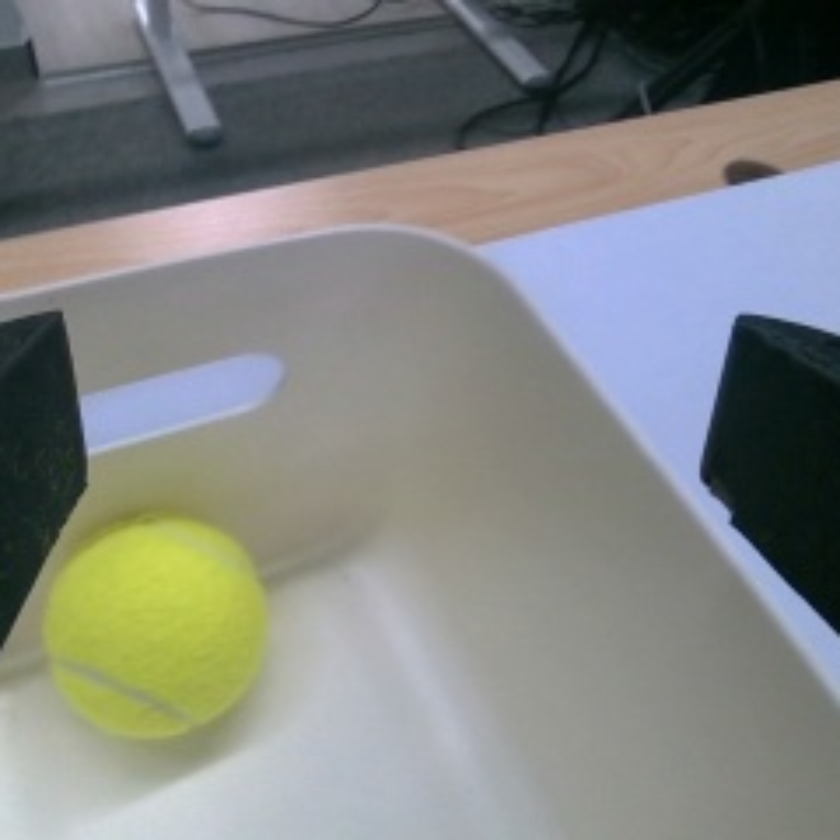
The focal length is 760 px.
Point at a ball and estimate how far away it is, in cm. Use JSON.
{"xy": [152, 624], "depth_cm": 21.1}
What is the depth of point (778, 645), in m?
0.14
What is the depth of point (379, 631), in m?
0.27
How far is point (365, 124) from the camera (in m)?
1.61
